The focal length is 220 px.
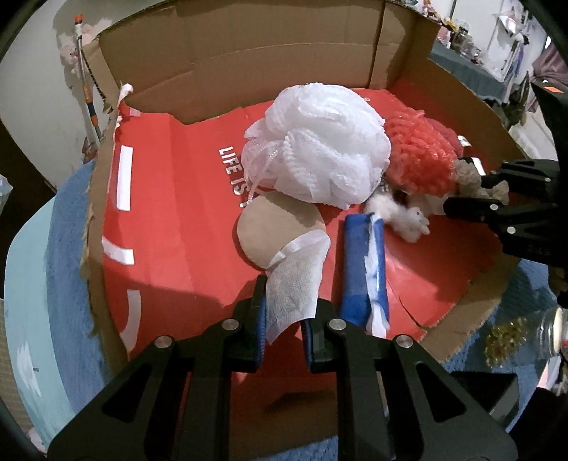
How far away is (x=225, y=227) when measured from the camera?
5.68 inches

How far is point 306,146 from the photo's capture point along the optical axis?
104 mm

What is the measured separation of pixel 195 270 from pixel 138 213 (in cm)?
5.1

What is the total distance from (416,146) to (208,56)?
0.596ft

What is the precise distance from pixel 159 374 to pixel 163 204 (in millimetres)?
109

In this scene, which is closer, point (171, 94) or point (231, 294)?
point (231, 294)

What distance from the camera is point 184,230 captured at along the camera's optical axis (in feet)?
0.42

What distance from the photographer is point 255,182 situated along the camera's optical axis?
134 millimetres

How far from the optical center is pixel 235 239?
141 millimetres

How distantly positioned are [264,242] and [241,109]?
15.7cm

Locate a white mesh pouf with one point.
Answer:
(320, 142)

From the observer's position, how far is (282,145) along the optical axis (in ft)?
0.36

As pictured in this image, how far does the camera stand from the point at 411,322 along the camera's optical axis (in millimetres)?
110

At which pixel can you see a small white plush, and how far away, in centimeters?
(404,216), 13.1 centimeters

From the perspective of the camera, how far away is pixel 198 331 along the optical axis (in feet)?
0.33

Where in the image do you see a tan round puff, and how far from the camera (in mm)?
(273, 227), 129 mm

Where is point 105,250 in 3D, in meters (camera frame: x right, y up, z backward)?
(-0.085, -0.012, -0.080)

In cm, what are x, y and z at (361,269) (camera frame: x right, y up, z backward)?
(4.6, -2.5, -11.9)

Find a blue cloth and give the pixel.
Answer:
(67, 276)

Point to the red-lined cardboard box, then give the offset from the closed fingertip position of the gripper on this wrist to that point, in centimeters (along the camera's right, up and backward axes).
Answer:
(148, 219), offset (-8.2, 3.9, 1.3)

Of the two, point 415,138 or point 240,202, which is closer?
point 415,138

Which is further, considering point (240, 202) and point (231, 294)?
point (240, 202)
